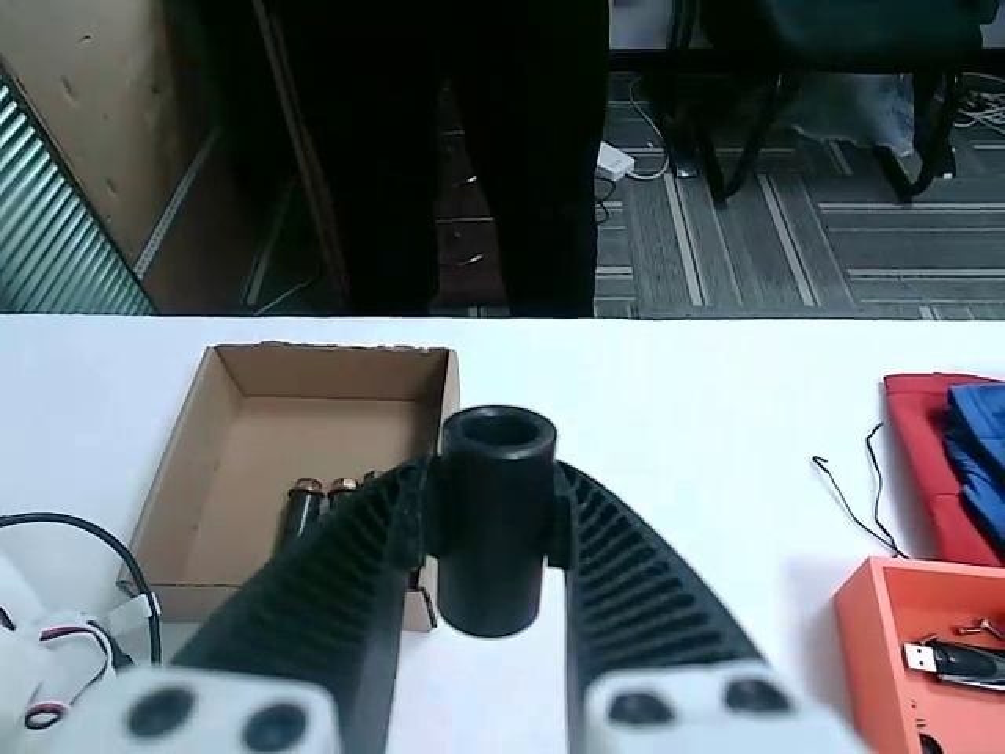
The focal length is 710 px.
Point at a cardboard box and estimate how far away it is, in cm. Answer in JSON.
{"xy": [274, 415], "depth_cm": 45.6}
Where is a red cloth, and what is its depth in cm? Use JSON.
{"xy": [919, 396], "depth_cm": 44.5}
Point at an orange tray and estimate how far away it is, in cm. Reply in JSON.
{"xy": [922, 605], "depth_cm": 36.0}
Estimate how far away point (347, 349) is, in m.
0.43
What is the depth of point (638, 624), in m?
0.09
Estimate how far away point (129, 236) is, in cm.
123.7
